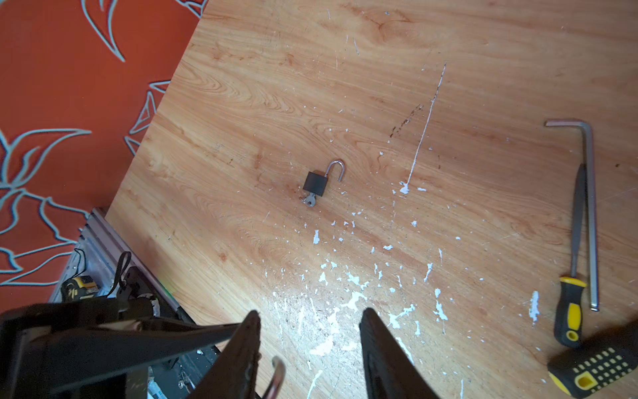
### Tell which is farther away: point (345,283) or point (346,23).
Point (346,23) is the farther one.

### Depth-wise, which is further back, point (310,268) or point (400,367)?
I'd go with point (310,268).

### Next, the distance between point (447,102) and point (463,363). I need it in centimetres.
Roughly 29.8 centimetres in a straight line.

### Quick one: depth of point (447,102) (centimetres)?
Its depth is about 30.1 centimetres.

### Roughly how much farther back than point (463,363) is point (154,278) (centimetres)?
Looks like 19.0 centimetres.

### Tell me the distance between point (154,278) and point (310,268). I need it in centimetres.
I get 33.2 centimetres.

